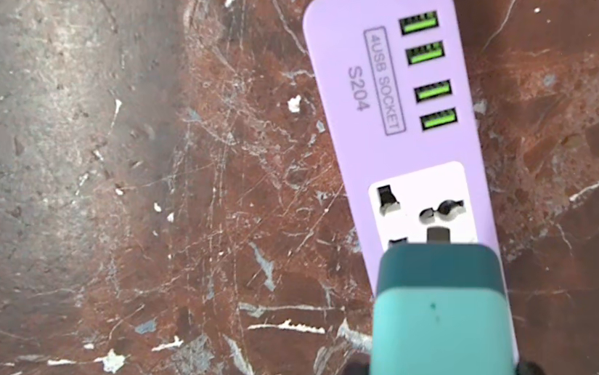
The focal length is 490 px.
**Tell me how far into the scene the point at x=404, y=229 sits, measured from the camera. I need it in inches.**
6.9

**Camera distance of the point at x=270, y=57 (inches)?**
7.4

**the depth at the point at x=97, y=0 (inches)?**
7.5

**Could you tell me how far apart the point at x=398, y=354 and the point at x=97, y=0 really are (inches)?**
6.3

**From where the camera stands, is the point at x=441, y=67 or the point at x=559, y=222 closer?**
point at x=441, y=67

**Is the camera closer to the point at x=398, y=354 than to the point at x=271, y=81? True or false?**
true

